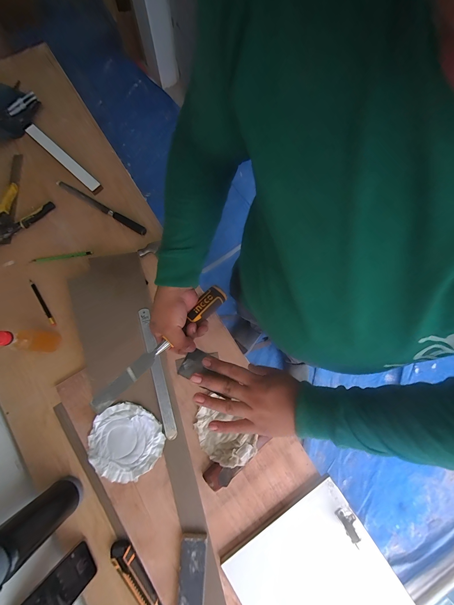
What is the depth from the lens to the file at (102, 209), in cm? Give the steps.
Edge pixels: (57, 182), (146, 233)
True size across the view ≈ 31.1 cm
Size in the image = √((146 − 57)² + (233 − 182)²) = 103 px
Focal length ≈ 260 px
Distance = focal length × true size / size in the image = 260 × 31.1 / 103 = 78.5 cm
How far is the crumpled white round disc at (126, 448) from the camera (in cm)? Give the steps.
Edge pixels: (126, 401), (126, 484)
True size across the view ≈ 20.4 cm
Size in the image = 484 − 401 = 83 px
Distance = focal length × true size / size in the image = 260 × 20.4 / 83 = 63.9 cm
